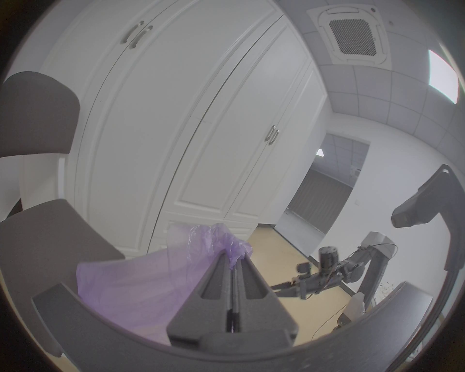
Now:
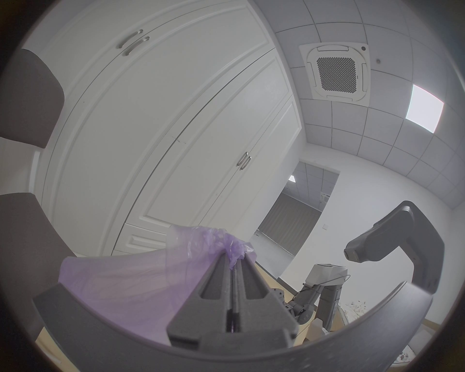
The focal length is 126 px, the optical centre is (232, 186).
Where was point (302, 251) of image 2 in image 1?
[334, 228]
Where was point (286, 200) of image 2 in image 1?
[315, 176]
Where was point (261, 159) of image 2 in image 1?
[289, 132]
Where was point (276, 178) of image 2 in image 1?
[305, 152]
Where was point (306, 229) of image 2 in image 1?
[337, 205]
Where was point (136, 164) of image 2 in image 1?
[164, 150]
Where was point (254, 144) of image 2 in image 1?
[281, 116]
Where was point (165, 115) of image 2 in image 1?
[186, 97]
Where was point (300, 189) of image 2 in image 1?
[329, 163]
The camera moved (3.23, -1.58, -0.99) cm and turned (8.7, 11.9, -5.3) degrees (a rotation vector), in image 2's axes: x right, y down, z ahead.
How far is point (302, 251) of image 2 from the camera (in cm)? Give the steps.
Same point in image 1: (334, 228)
Lens distortion: too large to triangulate
Depth ≈ 188.9 cm
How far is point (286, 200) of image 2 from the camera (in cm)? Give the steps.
Same point in image 1: (315, 176)
Lens distortion: too large to triangulate
Depth ≈ 587.8 cm
